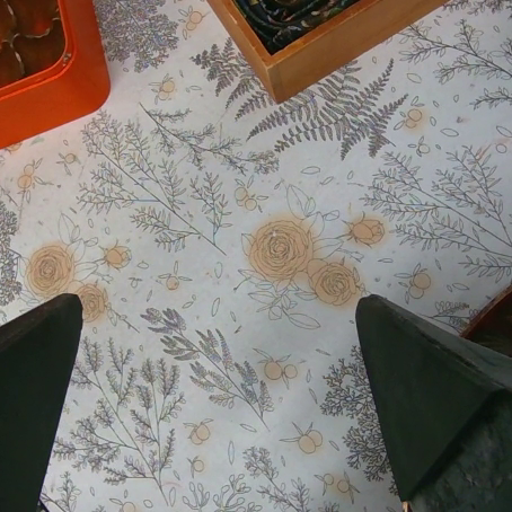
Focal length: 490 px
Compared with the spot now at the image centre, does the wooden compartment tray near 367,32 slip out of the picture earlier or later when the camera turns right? Later
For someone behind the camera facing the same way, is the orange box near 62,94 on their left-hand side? Yes
